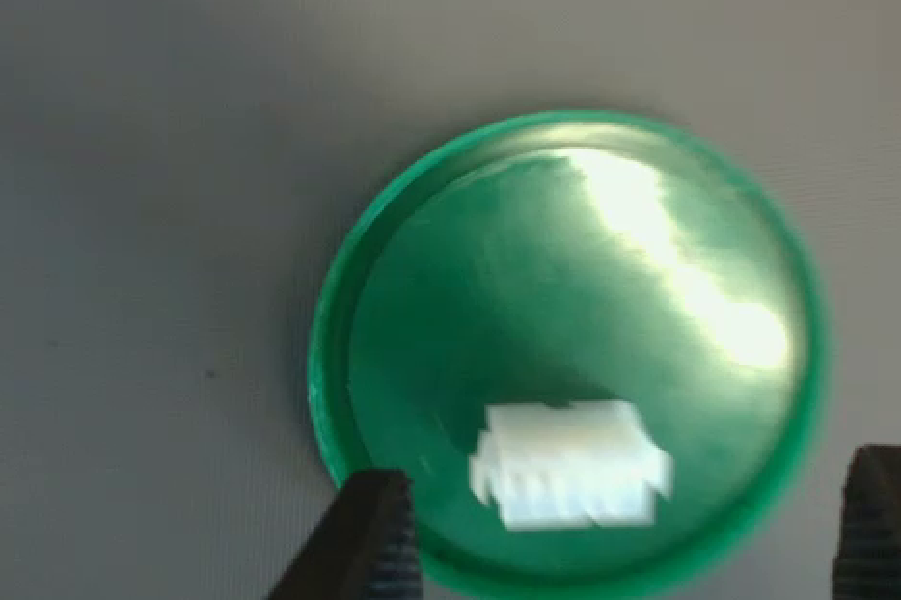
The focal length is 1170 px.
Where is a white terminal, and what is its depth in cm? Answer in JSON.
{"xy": [570, 469], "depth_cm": 19.7}
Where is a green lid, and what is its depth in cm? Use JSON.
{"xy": [589, 228], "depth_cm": 20.0}
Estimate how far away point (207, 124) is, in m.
0.19
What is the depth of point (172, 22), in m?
0.19
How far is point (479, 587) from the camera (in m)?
0.21
